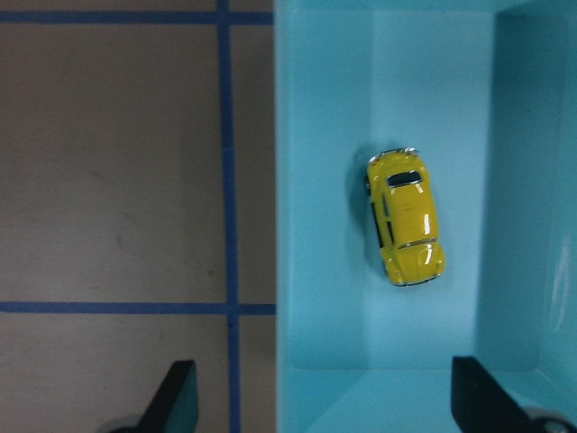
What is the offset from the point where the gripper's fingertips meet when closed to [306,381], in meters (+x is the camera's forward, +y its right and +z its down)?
(0.195, 0.000, 0.083)

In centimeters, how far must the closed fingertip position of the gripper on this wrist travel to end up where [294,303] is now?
19.4

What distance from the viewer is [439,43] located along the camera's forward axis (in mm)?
325

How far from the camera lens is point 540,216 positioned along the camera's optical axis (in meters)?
0.345

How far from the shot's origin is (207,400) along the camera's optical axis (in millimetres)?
371

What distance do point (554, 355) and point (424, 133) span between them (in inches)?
8.68

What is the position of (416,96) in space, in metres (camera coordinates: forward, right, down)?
(0.331, 0.097, -0.093)

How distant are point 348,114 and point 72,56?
22.4 centimetres

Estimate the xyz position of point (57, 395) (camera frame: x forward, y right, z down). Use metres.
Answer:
(0.370, -0.211, 0.162)

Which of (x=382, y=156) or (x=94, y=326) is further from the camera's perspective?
(x=94, y=326)

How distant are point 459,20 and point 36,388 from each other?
473 millimetres

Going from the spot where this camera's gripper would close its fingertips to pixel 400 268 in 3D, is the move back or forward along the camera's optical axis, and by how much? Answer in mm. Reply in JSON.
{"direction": "forward", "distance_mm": 159}

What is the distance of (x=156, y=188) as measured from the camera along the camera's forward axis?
344 mm

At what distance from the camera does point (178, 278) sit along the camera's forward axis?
0.355m

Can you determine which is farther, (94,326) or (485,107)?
(94,326)

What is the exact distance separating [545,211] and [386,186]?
0.145m

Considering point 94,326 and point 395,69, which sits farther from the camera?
point 94,326

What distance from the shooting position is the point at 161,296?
1.173ft

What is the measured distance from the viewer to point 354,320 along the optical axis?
355 mm

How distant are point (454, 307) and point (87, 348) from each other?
1.051 feet

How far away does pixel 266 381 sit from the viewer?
1.204 feet

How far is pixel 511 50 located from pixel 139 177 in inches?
12.38

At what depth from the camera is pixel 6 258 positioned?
0.352 m

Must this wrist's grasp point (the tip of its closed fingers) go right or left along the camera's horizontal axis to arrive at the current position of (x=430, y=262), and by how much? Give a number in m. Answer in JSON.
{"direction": "right", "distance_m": 0.093}

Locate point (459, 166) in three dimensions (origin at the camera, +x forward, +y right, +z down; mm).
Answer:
(339, 135, -38)
